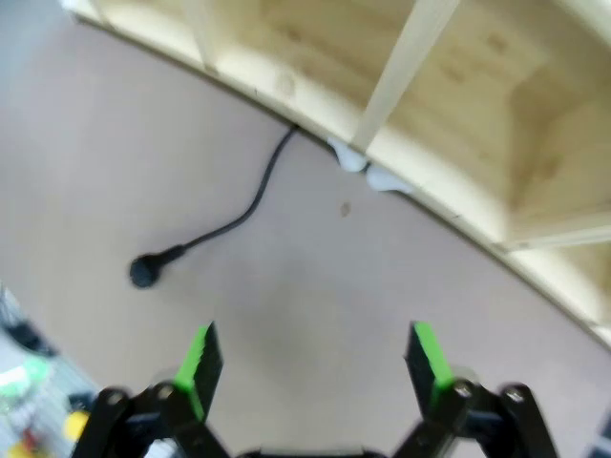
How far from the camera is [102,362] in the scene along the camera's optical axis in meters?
0.360

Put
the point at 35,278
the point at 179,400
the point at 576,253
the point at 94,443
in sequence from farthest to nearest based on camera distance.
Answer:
1. the point at 35,278
2. the point at 576,253
3. the point at 179,400
4. the point at 94,443

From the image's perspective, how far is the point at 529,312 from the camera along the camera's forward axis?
0.392 metres

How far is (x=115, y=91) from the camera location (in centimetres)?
39.9

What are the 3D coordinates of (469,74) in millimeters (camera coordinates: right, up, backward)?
(191, 190, -344)

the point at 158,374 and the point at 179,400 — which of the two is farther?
the point at 158,374

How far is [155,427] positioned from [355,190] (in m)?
0.346

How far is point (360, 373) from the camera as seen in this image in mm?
374

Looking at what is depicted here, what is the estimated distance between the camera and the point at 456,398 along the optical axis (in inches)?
3.36

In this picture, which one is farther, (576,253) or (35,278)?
(35,278)

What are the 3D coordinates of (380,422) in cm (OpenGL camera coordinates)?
(8.9, -22.2, -36.8)

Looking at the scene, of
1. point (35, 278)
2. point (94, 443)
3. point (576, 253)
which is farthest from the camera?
point (35, 278)

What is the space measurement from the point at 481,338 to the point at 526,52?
0.341m

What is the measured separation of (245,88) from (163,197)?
0.159 m

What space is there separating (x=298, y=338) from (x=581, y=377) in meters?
0.455

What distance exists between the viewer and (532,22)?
23.8cm

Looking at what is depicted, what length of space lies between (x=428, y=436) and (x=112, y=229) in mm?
411

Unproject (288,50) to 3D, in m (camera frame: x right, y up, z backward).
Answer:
(-0.019, 0.205, -0.342)

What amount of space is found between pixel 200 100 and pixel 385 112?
0.853 ft

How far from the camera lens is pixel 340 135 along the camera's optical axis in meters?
0.336

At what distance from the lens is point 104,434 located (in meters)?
0.071

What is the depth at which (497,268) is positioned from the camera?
15.59 inches

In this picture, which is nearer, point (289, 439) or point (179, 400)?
point (179, 400)
